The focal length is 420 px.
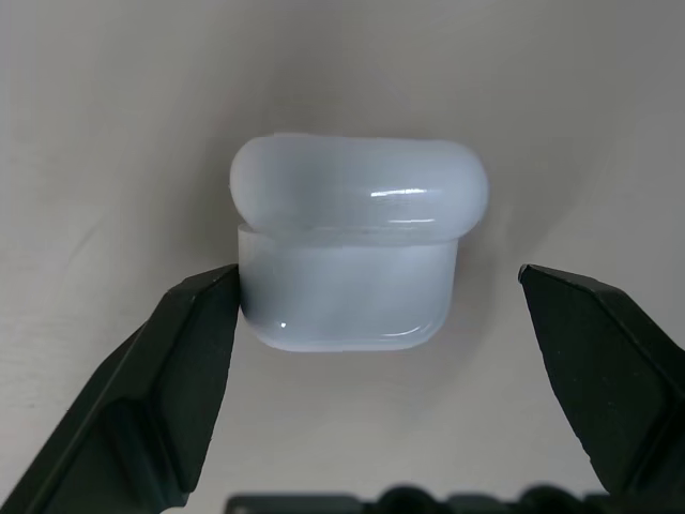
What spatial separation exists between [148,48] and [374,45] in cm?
4.6

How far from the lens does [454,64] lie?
0.091 metres

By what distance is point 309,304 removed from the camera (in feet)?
0.296

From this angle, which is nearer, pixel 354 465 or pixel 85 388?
pixel 85 388

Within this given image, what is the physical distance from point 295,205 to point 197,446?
4.5 cm

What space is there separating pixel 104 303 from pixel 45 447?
0.146 ft

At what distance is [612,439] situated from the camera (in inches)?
2.76

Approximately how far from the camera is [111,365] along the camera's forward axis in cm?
6.4

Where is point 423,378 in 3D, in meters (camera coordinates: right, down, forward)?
(0.020, 0.029, 0.103)

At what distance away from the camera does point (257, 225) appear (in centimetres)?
8.1

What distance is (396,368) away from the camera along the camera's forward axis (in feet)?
0.331

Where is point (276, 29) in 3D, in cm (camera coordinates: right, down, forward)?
(-1.4, -4.7, 8.6)

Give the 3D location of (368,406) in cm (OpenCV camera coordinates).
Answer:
(0.6, 3.6, 10.2)

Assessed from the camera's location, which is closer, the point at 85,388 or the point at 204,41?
the point at 85,388

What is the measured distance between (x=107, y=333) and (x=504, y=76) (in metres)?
0.107

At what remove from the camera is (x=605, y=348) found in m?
0.072

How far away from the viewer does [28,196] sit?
0.089m

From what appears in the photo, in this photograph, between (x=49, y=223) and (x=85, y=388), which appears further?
(x=49, y=223)

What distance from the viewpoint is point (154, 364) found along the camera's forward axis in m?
0.062

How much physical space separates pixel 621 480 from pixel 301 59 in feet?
0.318
